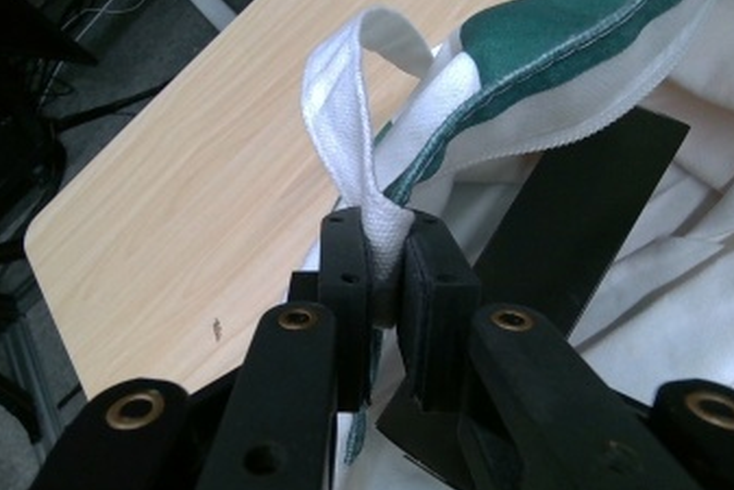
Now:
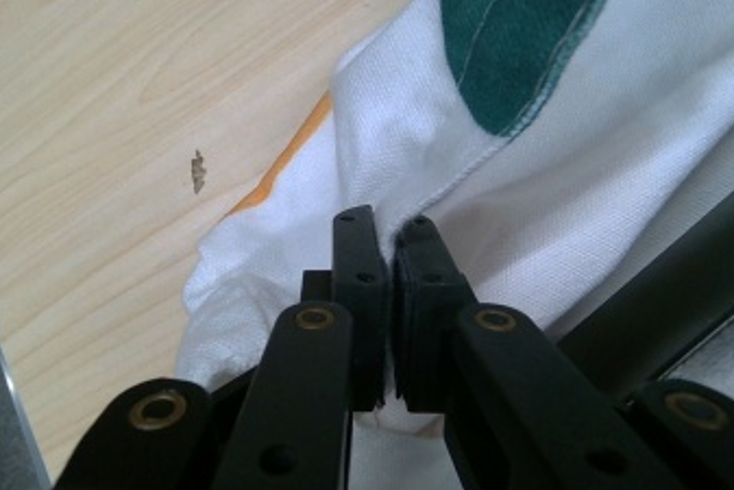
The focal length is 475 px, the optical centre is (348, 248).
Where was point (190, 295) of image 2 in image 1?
hidden
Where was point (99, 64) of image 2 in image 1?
[160, 282]
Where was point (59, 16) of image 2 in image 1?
[137, 261]
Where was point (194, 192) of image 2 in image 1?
[217, 340]
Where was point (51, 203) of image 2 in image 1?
[138, 363]
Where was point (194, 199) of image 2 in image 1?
[217, 344]
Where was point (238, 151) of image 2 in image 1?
[237, 314]
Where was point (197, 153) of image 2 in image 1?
[216, 319]
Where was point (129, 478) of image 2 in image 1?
on the gripper
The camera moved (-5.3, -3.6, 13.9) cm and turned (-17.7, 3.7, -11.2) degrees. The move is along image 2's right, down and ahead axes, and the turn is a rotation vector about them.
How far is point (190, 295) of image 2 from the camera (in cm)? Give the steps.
In image 1: hidden, so can't triangulate
Depth by eye ≈ 16.5 cm
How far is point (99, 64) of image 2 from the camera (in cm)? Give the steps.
In image 1: (160, 282)
Lens distortion: small
Corrected for the turn = (160, 282) rotated by (17.7, -3.7, 11.2) degrees = (127, 89)
Disparity in x = 127 − 99 = 28 px
Pixels from centre = 127 − 348 = -221 px
Depth = (focal length × move right − pixels from centre × move ahead) ÷ disparity = (475 × (-5.3) − (-221) × 13.9) ÷ 28 = (-2517.5 − (-3071.9)) ÷ 28 = 554.4 ÷ 28 = 19.8 cm
